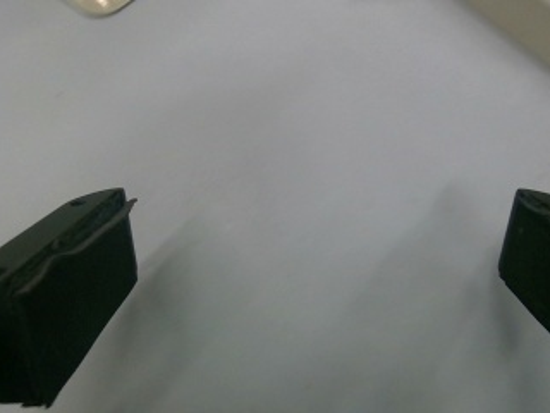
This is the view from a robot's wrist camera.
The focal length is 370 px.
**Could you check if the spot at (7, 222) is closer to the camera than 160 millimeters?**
Yes.

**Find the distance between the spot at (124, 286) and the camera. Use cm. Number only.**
8.4

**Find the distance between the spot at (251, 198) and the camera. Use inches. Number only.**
4.5

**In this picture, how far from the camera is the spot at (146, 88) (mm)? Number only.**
132

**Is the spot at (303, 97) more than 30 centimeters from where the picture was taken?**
No.

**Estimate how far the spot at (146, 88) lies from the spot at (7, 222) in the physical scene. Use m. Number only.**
0.061

